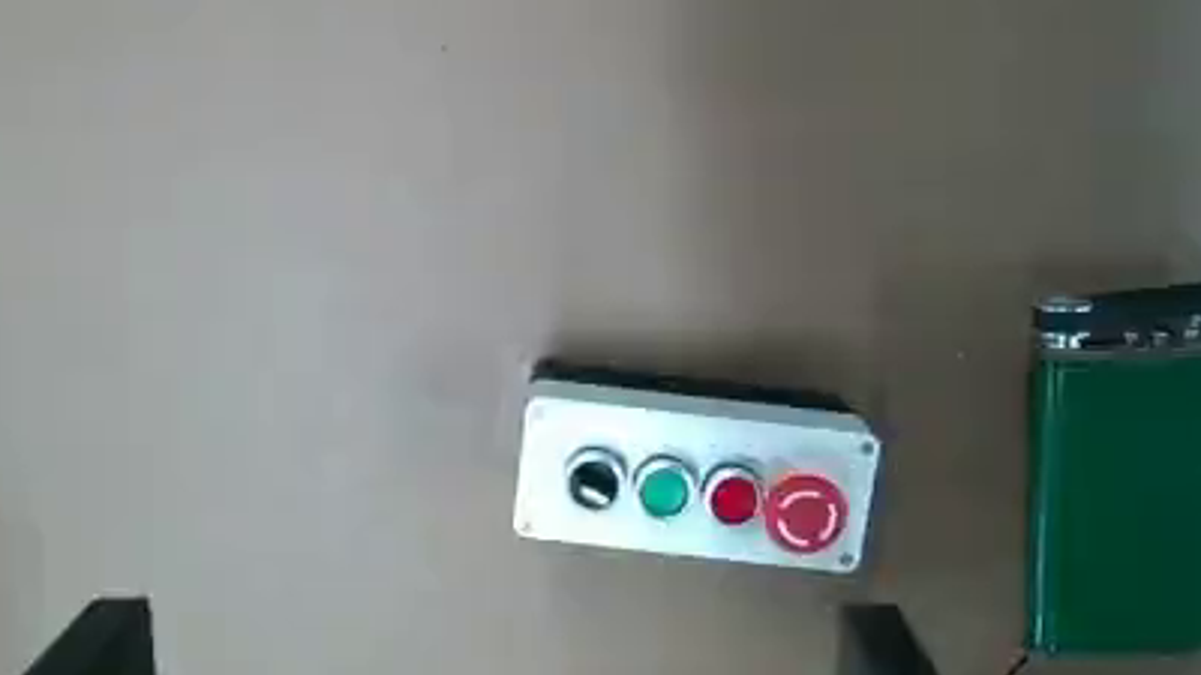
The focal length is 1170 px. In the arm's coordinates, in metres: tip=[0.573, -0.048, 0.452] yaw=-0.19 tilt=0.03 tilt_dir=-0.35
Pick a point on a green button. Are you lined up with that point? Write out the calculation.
Green button: pixel (665, 484)
Where the gripper would land: (540, 227)
Error right in the picture ~ 0.059 m
Error up in the picture ~ -0.114 m
Picture right, in the arm's axes = (cos(yaw), sin(yaw)) = (cos(-0.19), sin(-0.19)) = (0.982, -0.189)
Picture up, in the arm's axes = (-sin(yaw), cos(yaw)) = (0.189, 0.982)
Move = error right * picture right + error up * picture up = 0.059 * (0.982, -0.189) + (-0.114) * (0.189, 0.982) = (0.036, -0.123) m
Target = tip + move = (0.573, -0.048) + (0.036, -0.123) = (0.609, -0.171) m
Length of the move = sqrt(0.036**2 + (-0.123)**2) = 0.128 m
Lined up (within 0.02 m)? 0.128 >= 0.02, so no
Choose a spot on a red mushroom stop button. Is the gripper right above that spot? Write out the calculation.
Red mushroom stop button: pixel (806, 505)
Where the gripper would land: (540, 227)
Error right in the picture ~ 0.123 m
Error up in the picture ~ -0.121 m
Picture right, in the arm's axes = (cos(yaw), sin(yaw)) = (cos(-0.19), sin(-0.19)) = (0.982, -0.189)
Picture up, in the arm's axes = (-sin(yaw), cos(yaw)) = (0.189, 0.982)
Move = error right * picture right + error up * picture up = 0.123 * (0.982, -0.189) + (-0.121) * (0.189, 0.982) = (0.098, -0.142) m
Target = tip + move = (0.573, -0.048) + (0.098, -0.142) = (0.671, -0.190) m
Length of the move = sqrt(0.098**2 + (-0.142)**2) = 0.173 m
Lined up (within 0.02 m)? 0.173 >= 0.02, so no
